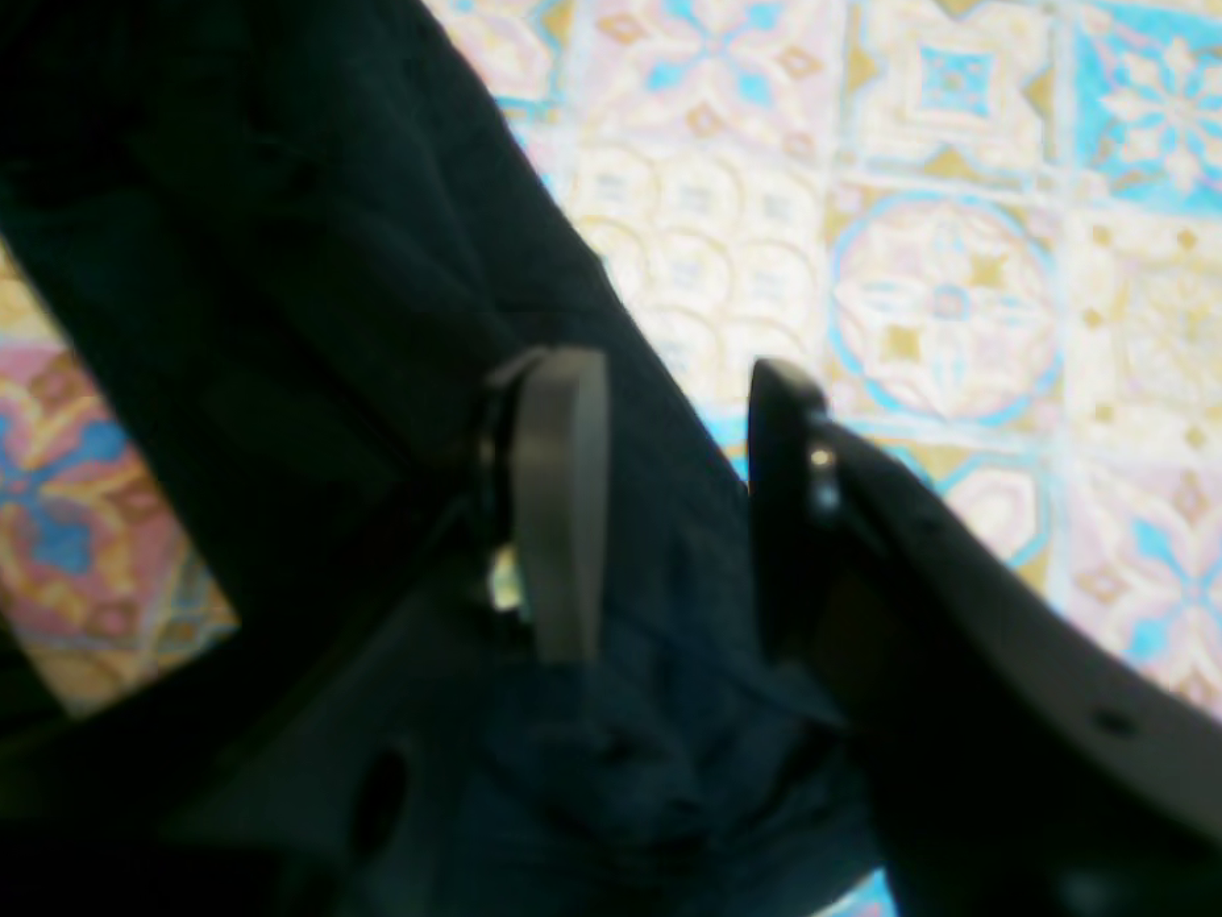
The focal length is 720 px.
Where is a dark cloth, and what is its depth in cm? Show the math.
Pixel: (227, 150)
Endpoints: (191, 536), (598, 260)
Size in the image = √((598 - 191)² + (536 - 260)²) = 492 px
Real size ≈ 14.4 cm
Distance = focal length · real size / size in the image = 720 · 14.4 / 492 = 21.1 cm
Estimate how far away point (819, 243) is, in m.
0.24
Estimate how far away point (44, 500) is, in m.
0.20
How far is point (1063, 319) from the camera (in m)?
0.25
